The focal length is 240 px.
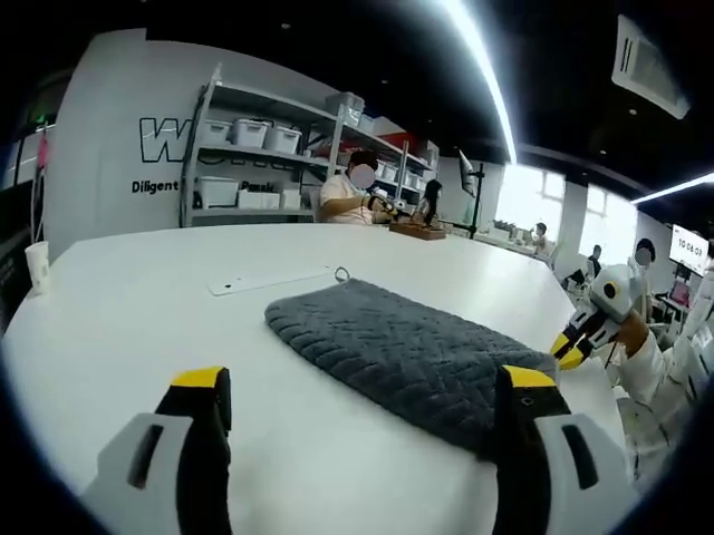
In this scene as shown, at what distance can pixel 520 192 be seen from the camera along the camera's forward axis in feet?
14.900

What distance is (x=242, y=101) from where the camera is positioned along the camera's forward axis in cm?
167.9

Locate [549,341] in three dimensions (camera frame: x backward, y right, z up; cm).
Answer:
(-29.0, 31.8, -12.6)

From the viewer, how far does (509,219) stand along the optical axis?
4.792m

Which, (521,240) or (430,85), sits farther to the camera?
(521,240)

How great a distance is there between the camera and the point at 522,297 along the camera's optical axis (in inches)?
19.96

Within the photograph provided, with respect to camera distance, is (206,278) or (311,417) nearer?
(311,417)

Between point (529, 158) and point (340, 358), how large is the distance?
621.0 centimetres

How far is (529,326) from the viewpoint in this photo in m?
0.344

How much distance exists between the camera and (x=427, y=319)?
0.923 ft

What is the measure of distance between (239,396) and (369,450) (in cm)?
10.8

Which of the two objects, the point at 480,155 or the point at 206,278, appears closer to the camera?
the point at 206,278

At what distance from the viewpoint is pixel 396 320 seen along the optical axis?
0.272 meters

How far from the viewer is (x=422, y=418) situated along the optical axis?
5.77 inches

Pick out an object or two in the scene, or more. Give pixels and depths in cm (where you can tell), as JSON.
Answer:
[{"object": "grey towel", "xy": [413, 357], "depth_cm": 19.9}, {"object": "flat white card", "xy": [268, 280], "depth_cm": 38.5}, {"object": "white table", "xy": [123, 302]}, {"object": "paper cup", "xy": [40, 265]}]

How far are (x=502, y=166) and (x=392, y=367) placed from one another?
630.6cm

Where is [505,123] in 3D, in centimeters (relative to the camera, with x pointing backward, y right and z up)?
(-280.7, 239.4, 239.2)
